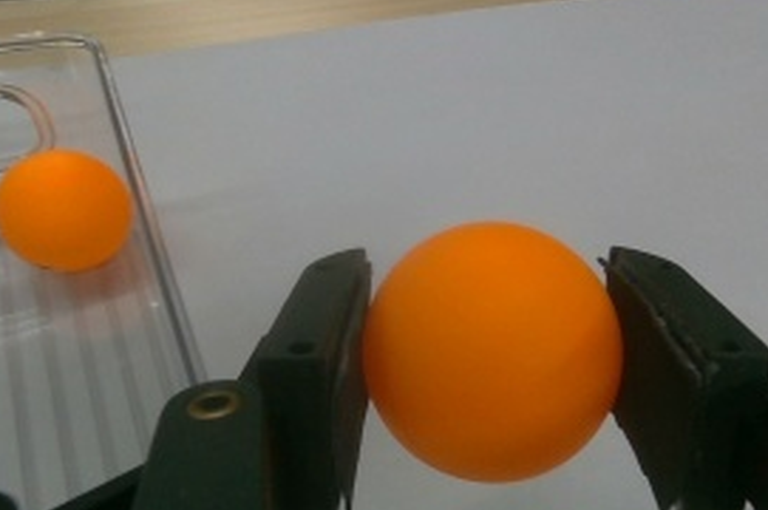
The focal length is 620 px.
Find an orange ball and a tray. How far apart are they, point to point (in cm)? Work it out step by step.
Orange ball: at (63, 196), depth ≈ 19.0 cm
Tray: at (9, 366), depth ≈ 19.2 cm
Difference across the image ≈ 5.6 cm
Depth difference = 19.2 − 19.0 = 0.2 cm
Total distance = √(difference across the image² + depth difference²) = √(5.6² + 0.2²) = 5.6 cm
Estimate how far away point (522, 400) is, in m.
0.075
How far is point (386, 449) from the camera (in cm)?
19.5
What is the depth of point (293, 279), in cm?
23.0
